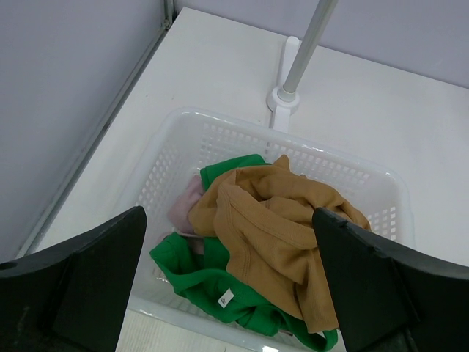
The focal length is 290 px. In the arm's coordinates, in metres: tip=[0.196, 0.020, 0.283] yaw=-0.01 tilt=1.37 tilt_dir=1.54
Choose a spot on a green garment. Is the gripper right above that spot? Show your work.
Green garment: pixel (212, 282)
Going straight down, the gripper lands at: (211, 278)
Error right in the picture ≈ 0.002 m
Error up in the picture ≈ -0.003 m
Picture right, in the arm's axes = (cos(yaw), sin(yaw)) = (cos(-0.01), sin(-0.01)) = (1.000, -0.010)
Picture up, in the arm's axes = (-sin(yaw), cos(yaw)) = (0.010, 1.000)
Move = error right × picture right + error up × picture up = 0.002 × (1.000, -0.010) + (-0.003) × (0.010, 1.000) = (0.002, -0.003) m
Target = tip + move = (0.196, 0.020) + (0.002, -0.003) = (0.198, 0.017) m
Distance to move = √(0.002² + (-0.003)²) = 0.004 m
Lined up (within 0.02 m)? 0.004 < 0.02, so yes
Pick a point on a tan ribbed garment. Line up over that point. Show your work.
Tan ribbed garment: pixel (278, 227)
Going straight down, the gripper lands at: (211, 278)
Error right in the picture ≈ 0.062 m
Error up in the picture ≈ 0.041 m
Picture right, in the arm's axes = (cos(yaw), sin(yaw)) = (cos(-0.01), sin(-0.01)) = (1.000, -0.010)
Picture up, in the arm's axes = (-sin(yaw), cos(yaw)) = (0.010, 1.000)
Move = error right × picture right + error up × picture up = 0.062 × (1.000, -0.010) + 0.041 × (0.010, 1.000) = (0.062, 0.040) m
Target = tip + move = (0.196, 0.020) + (0.062, 0.040) = (0.258, 0.060) m
Distance to move = √(0.062² + 0.040²) = 0.074 m
Lined up before the move (within 0.02 m)? 0.074 ≥ 0.02, so no
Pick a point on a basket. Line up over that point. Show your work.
Basket: pixel (239, 123)
Going straight down, the gripper lands at: (211, 278)
Error right in the picture ≈ 0.027 m
Error up in the picture ≈ 0.205 m
Picture right, in the arm's axes = (cos(yaw), sin(yaw)) = (cos(-0.01), sin(-0.01)) = (1.000, -0.010)
Picture up, in the arm's axes = (-sin(yaw), cos(yaw)) = (0.010, 1.000)
Move = error right × picture right + error up × picture up = 0.027 × (1.000, -0.010) + 0.205 × (0.010, 1.000) = (0.029, 0.205) m
Target = tip + move = (0.196, 0.020) + (0.029, 0.205) = (0.225, 0.225) m
Distance to move = √(0.029² + 0.205²) = 0.207 m
Lined up before the move (within 0.02 m)? 0.207 ≥ 0.02, so no
